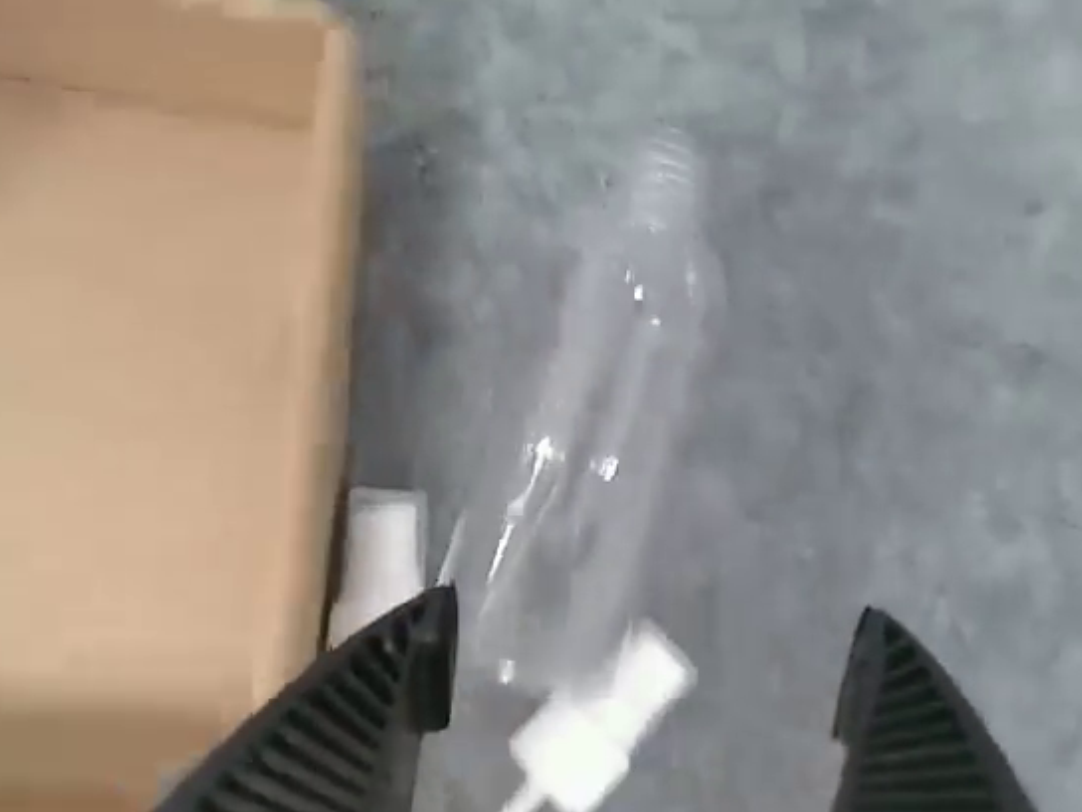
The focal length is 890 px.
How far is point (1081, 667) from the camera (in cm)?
22.1
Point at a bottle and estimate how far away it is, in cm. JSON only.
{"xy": [559, 516], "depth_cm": 20.6}
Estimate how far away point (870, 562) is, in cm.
21.4
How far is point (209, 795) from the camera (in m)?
0.089
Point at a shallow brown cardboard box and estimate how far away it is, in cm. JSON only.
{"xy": [130, 168], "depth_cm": 21.0}
